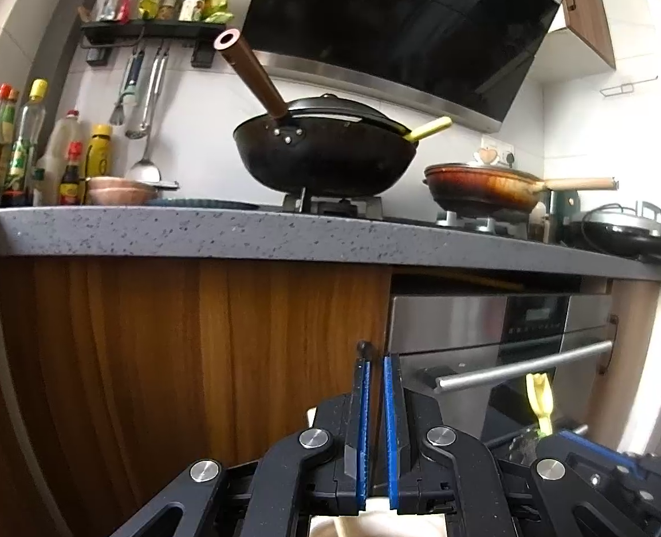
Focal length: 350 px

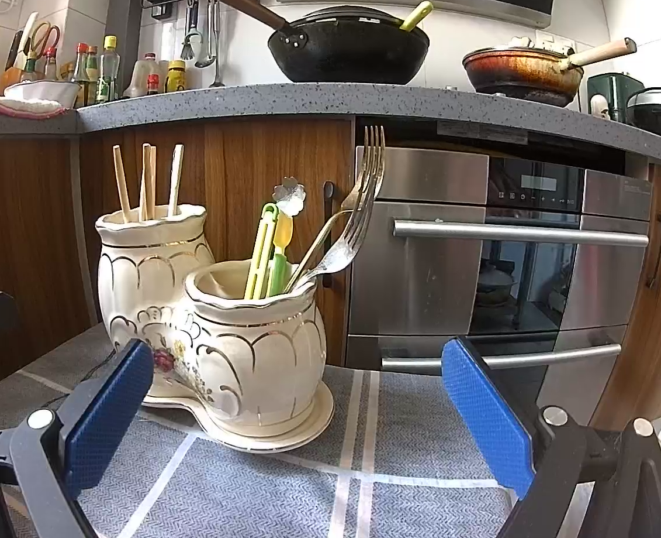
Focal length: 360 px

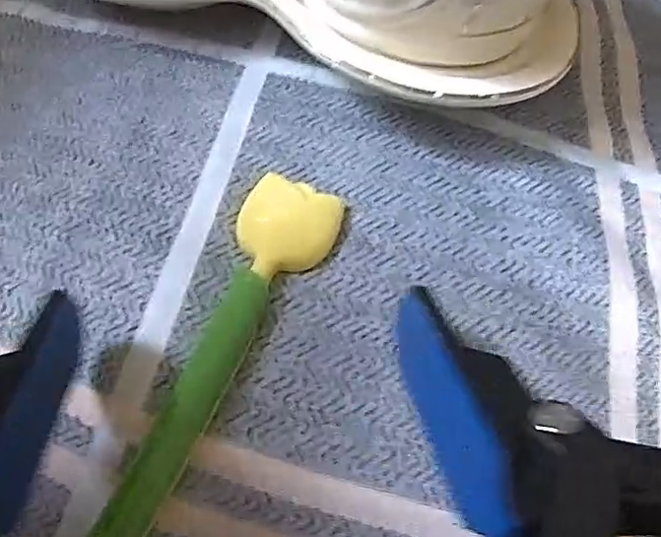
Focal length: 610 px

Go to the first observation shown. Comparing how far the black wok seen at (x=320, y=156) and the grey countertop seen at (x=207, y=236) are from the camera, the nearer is the grey countertop.
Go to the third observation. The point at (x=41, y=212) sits 0.142 m from the camera.
